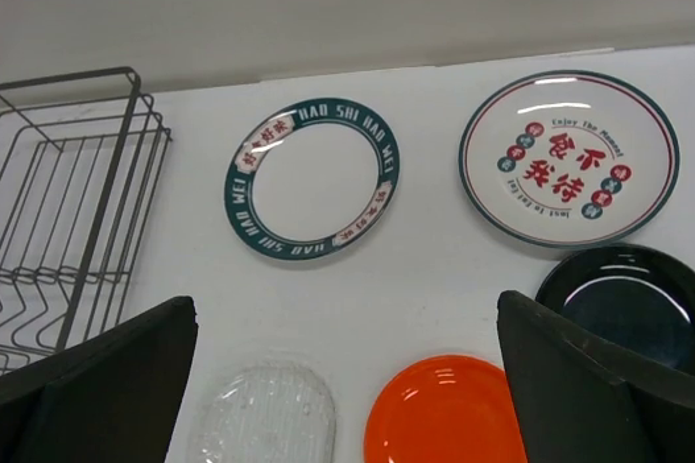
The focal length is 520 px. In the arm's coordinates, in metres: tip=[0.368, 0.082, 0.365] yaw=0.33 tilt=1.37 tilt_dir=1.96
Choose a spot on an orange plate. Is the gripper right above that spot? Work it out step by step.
Orange plate: pixel (445, 454)
Going straight down, the gripper lands at: (460, 440)
Error right in the image ≈ -0.013 m
Error up in the image ≈ -0.010 m
Image right, in the arm's axes = (cos(yaw), sin(yaw)) = (cos(0.33), sin(0.33)) = (0.946, 0.324)
Image up, in the arm's axes = (-sin(yaw), cos(yaw)) = (-0.324, 0.946)
Move = error right · image right + error up · image up = -0.013 · (0.946, 0.324) + (-0.010) · (-0.324, 0.946) = (-0.009, -0.014) m
Target = tip + move = (0.368, 0.082) + (-0.009, -0.014) = (0.359, 0.068) m
Distance to move = √((-0.009)² + (-0.014)²) = 0.017 m
Lined up (within 0.02 m)? 0.017 < 0.02, so yes
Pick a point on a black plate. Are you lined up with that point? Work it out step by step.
Black plate: pixel (638, 298)
Going straight down, the gripper lands at: (460, 440)
Error right in the image ≈ 0.164 m
Error up in the image ≈ 0.108 m
Image right, in the arm's axes = (cos(yaw), sin(yaw)) = (cos(0.33), sin(0.33)) = (0.946, 0.324)
Image up, in the arm's axes = (-sin(yaw), cos(yaw)) = (-0.324, 0.946)
Move = error right · image right + error up · image up = 0.164 · (0.946, 0.324) + 0.108 · (-0.324, 0.946) = (0.120, 0.155) m
Target = tip + move = (0.368, 0.082) + (0.120, 0.155) = (0.488, 0.237) m
Distance to move = √(0.120² + 0.155²) = 0.196 m
Lined up (within 0.02 m)? 0.196 ≥ 0.02, so no
